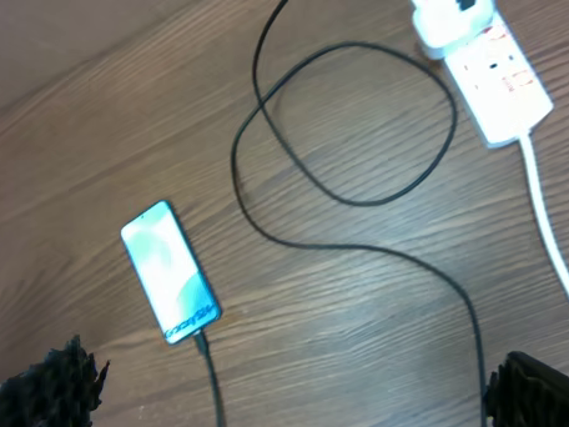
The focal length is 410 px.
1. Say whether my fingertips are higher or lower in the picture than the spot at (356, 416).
higher
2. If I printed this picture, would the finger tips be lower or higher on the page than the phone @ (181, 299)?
lower
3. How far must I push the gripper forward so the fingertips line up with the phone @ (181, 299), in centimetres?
31.0 cm
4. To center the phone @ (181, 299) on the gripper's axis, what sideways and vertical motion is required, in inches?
left by 5.6 in, down by 7.8 in
